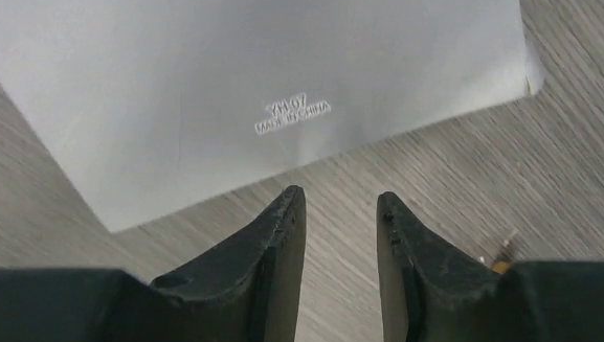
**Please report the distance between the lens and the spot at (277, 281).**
89 millimetres

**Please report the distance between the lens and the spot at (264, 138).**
153 millimetres

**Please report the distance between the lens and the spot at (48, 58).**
137 millimetres

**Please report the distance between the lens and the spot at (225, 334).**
55 millimetres

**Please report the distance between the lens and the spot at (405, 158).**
195 millimetres

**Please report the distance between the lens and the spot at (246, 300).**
64 millimetres

